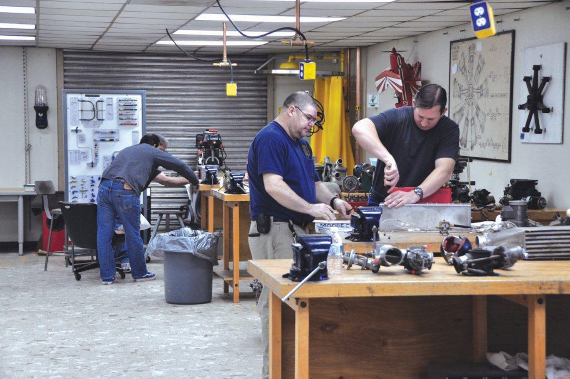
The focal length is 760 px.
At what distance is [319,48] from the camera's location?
10.4 metres

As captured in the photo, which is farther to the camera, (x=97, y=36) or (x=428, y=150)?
(x=97, y=36)

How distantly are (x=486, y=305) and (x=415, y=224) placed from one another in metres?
0.76

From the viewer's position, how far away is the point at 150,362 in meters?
4.79

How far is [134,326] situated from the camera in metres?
5.75

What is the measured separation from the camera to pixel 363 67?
1008 cm

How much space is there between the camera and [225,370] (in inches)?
183

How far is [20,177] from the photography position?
33.7 ft

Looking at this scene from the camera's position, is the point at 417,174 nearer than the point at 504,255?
No

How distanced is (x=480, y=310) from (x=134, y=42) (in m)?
7.32

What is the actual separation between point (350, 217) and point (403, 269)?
147 cm

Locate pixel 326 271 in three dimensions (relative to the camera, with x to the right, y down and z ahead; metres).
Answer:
(0.14, 0.28, 2.56)

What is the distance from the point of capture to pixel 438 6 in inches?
251

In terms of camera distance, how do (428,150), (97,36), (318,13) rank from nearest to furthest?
1. (428,150)
2. (318,13)
3. (97,36)

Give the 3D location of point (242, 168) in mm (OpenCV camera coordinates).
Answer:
(-646, -322, 11383)

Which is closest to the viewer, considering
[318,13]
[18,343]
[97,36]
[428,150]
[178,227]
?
[428,150]

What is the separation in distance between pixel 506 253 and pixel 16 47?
8.94 m

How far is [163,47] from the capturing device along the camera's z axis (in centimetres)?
1025

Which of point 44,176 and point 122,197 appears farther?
point 44,176

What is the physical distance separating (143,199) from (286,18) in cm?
321

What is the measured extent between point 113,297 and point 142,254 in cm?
78

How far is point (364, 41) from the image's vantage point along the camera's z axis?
944 centimetres

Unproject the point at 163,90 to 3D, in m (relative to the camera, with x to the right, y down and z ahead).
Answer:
(-1.78, -1.44, 11.05)
